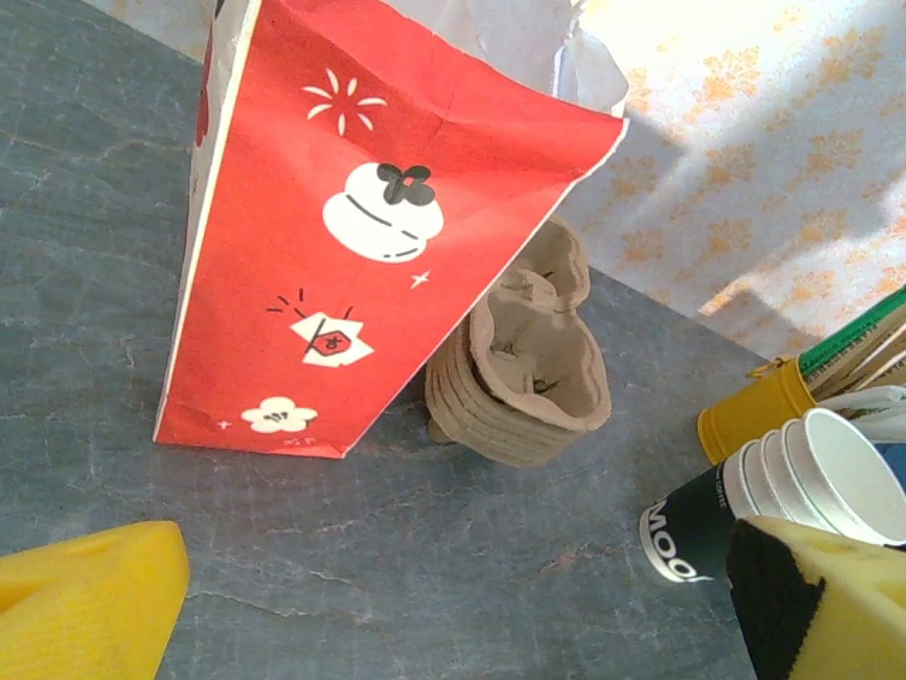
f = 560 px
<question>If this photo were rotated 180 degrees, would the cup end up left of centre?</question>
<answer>yes</answer>
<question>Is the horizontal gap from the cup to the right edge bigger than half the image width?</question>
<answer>no</answer>
